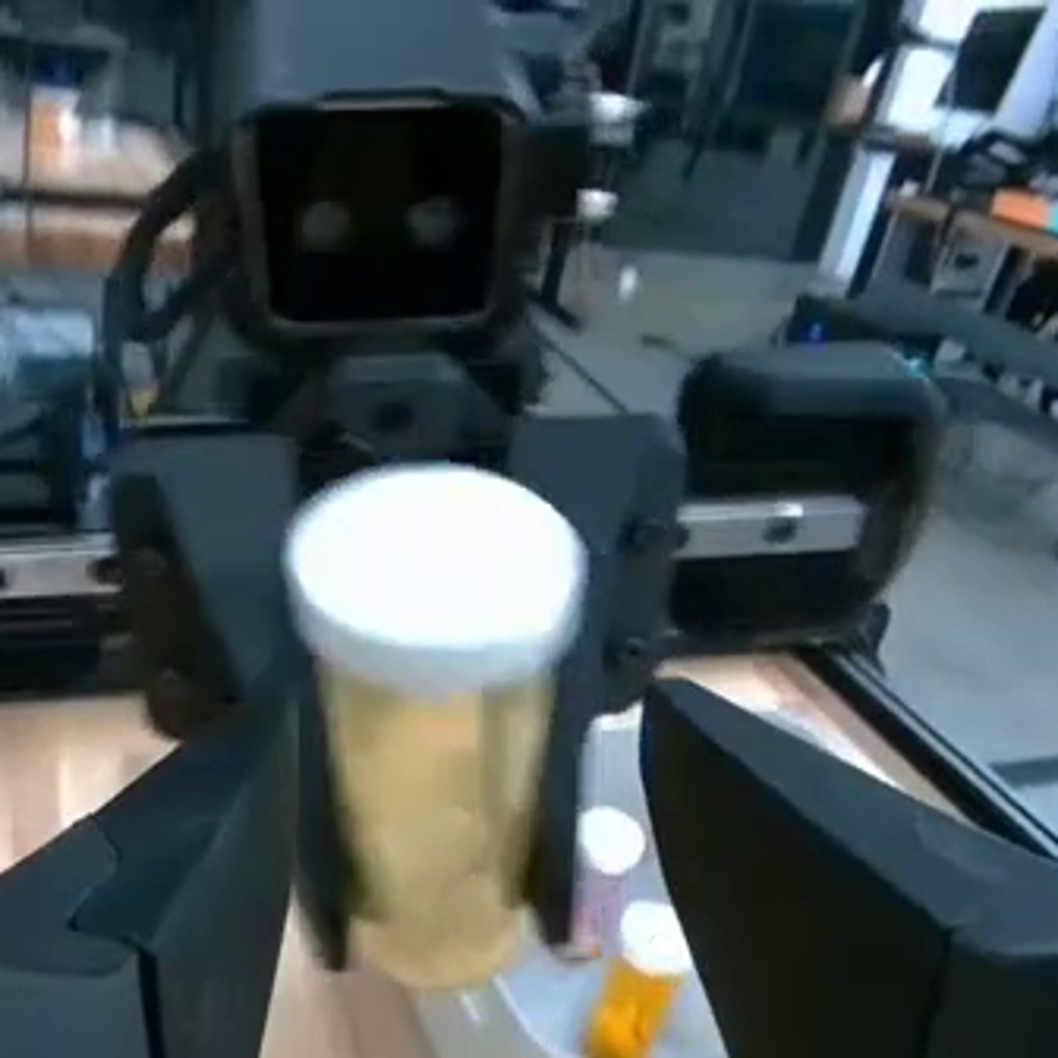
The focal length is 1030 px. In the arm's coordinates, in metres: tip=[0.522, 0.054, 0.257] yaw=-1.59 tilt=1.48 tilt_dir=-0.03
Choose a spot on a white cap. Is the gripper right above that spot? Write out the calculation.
White cap: at (439, 562)
Spot straight below the gripper: (472, 820)
Offset right in the image ≈ -0.007 m
Offset up in the image ≈ 0.009 m
Image right, in the arm's axes = (cos(yaw), sin(yaw)) = (cos(-1.59), sin(-1.59)) = (-0.019, -1.000)
Image up, in the arm's axes = (-sin(yaw), cos(yaw)) = (1.000, -0.019)
Move = offset right * image right + offset up * image up = -0.007 * (-0.019, -1.000) + 0.009 * (1.000, -0.019) = (0.009, 0.007) m
New position = tip + move = (0.522, 0.054) + (0.009, 0.007) = (0.531, 0.061) m
Distance to move = sqrt(0.009^2 + 0.007^2) = 0.011 m
Lined up (within 0.02 m)? 0.011 < 0.02, so yes
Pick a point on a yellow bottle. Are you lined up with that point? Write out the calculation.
Yellow bottle: at (656, 961)
Spot straight below the gripper: (472, 820)
Offset right in the image ≈ 0.104 m
Offset up in the image ≈ 0.160 m, after correcting for the viewing angle (in raw pixels, the point is below the landing spot)
Image right, in the arm's axes = (cos(yaw), sin(yaw)) = (cos(-1.59), sin(-1.59)) = (-0.019, -1.000)
Image up, in the arm's axes = (-sin(yaw), cos(yaw)) = (1.000, -0.019)
Move = offset right * image right + offset up * image up = 0.104 * (-0.019, -1.000) + 0.160 * (1.000, -0.019) = (0.158, -0.107) m
New position = tip + move = (0.522, 0.054) + (0.158, -0.107) = (0.680, -0.053) m
Distance to move = sqrt(0.158^2 + (-0.107)^2) = 0.191 m
Lined up (within 0.02 m)? 0.191 >= 0.02, so no
